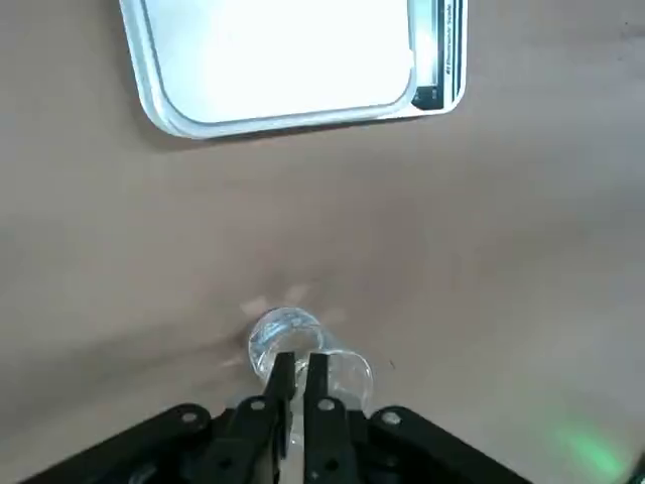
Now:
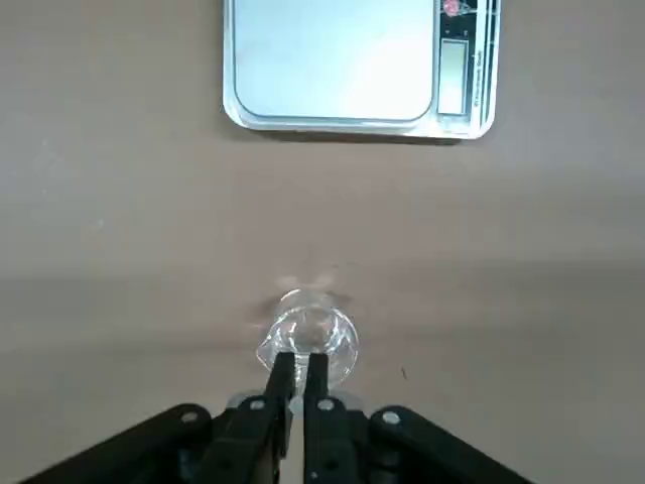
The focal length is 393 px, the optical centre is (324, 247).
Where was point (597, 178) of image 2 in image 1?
[545, 133]
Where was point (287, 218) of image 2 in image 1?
[250, 238]
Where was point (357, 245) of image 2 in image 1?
[333, 251]
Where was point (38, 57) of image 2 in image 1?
out of view
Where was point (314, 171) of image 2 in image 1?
[273, 175]
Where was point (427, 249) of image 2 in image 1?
[404, 238]
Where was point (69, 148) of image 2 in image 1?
out of view
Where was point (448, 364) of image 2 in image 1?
[431, 343]
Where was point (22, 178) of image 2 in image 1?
out of view
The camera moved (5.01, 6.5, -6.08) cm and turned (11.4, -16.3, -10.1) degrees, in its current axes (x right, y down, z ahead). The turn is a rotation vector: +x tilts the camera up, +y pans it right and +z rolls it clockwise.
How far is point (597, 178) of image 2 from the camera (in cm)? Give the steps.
In image 1: (545, 133)
Lens distortion: small
Corrected for the turn = (545, 133) rotated by (-11.4, 16.3, 10.1) degrees = (729, 256)
Disparity in x = 729 - 597 = 132 px
Pixels from centre = 729 - 324 = 405 px
Depth = (focal length * move right - pixels from centre * move ahead) / disparity = (393 * 5.01 - 405 * (-6.08)) / 132 = (1968.93 - (-2462.4)) / 132 = 4431.33 / 132 = 33.6 cm
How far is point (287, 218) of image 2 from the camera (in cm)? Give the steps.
In image 1: (250, 238)
Lens distortion: small
Corrected for the turn = (250, 238) rotated by (-11.4, 16.3, 10.1) degrees = (358, 314)
Disparity in y = 314 - 218 = 96 px
Pixels from centre = 314 - 247 = 67 px
Depth = (focal length * move down - pixels from centre * move ahead) / disparity = (393 * 6.5 - 67 * (-6.08)) / 96 = (2554.5 - (-407.36)) / 96 = 2961.86 / 96 = 30.9 cm
